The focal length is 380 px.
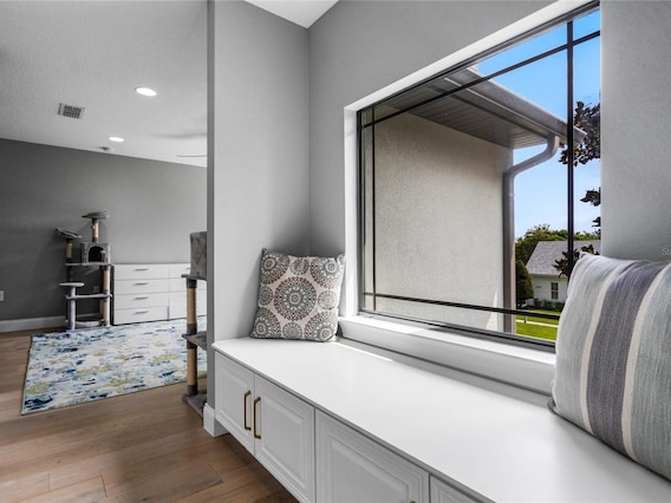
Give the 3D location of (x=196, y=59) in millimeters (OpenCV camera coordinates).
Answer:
(-1039, -1435, 2820)

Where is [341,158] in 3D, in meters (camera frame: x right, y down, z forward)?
(0.04, -0.53, 2.17)

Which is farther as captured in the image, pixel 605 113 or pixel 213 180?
pixel 213 180

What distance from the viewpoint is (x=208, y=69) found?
6.86 ft

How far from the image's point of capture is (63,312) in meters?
5.00

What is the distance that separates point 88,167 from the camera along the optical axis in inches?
203

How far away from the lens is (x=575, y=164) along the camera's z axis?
1376 mm

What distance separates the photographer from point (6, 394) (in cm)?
255

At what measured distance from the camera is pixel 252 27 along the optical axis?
7.11 feet

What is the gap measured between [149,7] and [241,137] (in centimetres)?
97

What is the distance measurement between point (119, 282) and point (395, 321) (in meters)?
4.30

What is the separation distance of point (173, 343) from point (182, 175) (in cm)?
302

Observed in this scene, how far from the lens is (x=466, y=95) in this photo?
1.78m

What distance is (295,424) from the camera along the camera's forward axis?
1326mm

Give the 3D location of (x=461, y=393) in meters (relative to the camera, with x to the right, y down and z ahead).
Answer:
(0.42, 0.48, 1.29)

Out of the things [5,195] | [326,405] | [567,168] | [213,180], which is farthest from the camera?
[5,195]

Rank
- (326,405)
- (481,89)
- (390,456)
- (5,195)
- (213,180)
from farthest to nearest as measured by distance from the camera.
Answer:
(5,195) → (213,180) → (481,89) → (326,405) → (390,456)

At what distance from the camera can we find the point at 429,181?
79.2 inches

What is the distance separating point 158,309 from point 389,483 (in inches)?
195

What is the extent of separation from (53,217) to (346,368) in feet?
17.0

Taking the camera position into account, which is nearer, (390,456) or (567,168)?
(390,456)

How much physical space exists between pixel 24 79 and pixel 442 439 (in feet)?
12.9
